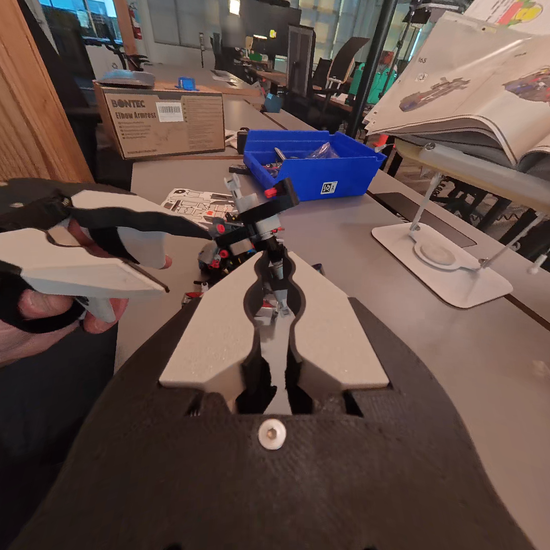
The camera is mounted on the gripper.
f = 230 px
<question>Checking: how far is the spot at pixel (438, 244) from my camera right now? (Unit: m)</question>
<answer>0.480 meters</answer>
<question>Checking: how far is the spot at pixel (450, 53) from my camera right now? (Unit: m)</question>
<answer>0.370 meters</answer>
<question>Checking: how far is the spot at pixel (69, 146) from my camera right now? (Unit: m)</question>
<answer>0.553 meters</answer>
